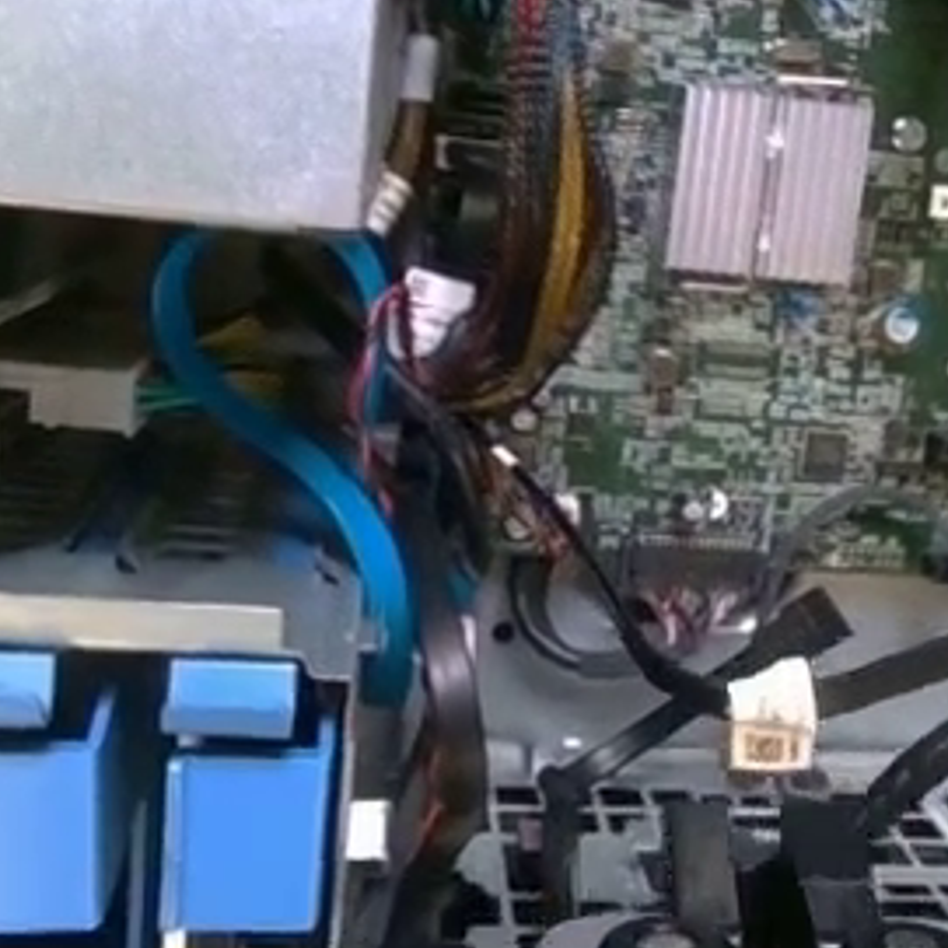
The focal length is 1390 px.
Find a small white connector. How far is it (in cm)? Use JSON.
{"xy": [771, 708], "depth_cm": 22.4}
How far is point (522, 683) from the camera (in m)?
0.342
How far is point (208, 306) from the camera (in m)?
0.242
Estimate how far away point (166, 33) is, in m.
0.155
